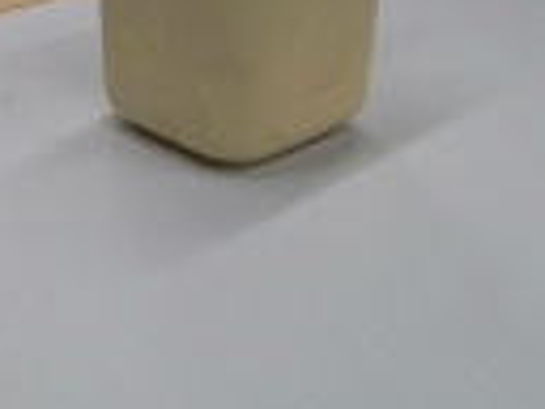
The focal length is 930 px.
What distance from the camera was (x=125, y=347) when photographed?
241 millimetres

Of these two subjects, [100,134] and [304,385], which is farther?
[100,134]

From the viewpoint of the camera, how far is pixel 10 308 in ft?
0.823

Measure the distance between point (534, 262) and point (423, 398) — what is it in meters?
0.078

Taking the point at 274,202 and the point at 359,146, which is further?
the point at 359,146

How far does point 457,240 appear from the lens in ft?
0.990

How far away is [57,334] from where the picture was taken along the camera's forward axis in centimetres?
24.3

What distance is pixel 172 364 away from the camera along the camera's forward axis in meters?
0.237

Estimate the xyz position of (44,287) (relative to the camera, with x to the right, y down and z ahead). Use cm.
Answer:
(-6.6, 2.4, 26.2)

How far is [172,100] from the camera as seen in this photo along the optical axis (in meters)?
0.324

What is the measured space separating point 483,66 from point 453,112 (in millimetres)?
57

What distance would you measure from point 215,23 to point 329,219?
0.240ft

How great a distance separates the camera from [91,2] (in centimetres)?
50.3

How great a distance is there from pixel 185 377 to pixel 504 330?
0.087 metres

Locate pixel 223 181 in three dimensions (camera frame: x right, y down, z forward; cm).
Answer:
(-1.8, -0.8, 32.7)

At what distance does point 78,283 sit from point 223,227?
54mm

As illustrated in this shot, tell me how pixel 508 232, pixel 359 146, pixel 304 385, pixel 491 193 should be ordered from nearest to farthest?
pixel 304 385
pixel 508 232
pixel 491 193
pixel 359 146

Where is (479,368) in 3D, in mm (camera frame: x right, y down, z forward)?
(49, 40, 249)

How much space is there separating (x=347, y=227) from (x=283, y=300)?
4.6 centimetres

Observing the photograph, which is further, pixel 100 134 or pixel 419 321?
pixel 100 134

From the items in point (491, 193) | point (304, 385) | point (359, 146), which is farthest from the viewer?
point (359, 146)

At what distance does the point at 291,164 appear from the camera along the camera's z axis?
1.119ft

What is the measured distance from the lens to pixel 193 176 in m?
0.327
